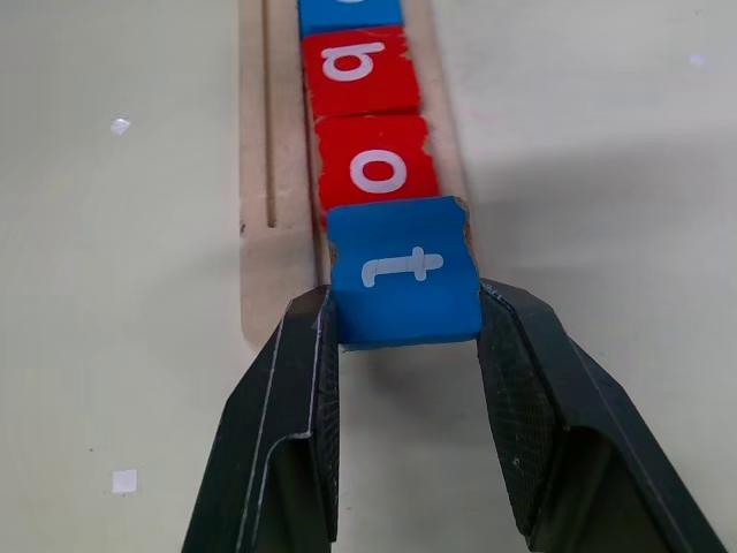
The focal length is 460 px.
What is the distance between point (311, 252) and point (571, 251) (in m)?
0.071

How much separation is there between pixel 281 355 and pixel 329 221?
0.043 m

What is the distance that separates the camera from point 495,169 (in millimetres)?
133

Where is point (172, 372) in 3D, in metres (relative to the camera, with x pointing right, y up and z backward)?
(-0.047, -0.024, -0.111)

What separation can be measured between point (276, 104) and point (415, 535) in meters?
0.119

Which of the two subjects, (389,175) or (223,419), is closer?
(223,419)

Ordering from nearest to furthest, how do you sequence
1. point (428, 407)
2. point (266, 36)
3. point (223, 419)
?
point (223, 419)
point (428, 407)
point (266, 36)

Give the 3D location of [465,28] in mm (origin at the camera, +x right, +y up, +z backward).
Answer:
(35, 85, -154)

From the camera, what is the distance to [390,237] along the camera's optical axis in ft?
0.329

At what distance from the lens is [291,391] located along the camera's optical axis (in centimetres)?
6.5

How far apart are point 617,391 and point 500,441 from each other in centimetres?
2.4

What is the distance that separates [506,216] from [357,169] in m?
0.044

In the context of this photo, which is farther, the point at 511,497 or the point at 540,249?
the point at 540,249

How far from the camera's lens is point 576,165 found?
13.6cm

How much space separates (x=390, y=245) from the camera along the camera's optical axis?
0.099 m

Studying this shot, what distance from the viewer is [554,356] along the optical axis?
67 millimetres

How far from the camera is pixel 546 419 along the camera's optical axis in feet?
0.201

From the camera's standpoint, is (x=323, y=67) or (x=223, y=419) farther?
(x=323, y=67)

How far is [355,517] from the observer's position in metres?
0.089

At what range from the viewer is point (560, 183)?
133mm

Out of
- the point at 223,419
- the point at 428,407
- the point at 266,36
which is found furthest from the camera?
the point at 266,36

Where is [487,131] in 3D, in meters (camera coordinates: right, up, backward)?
(0.038, 0.044, -0.138)

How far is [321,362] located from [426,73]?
11.2 cm
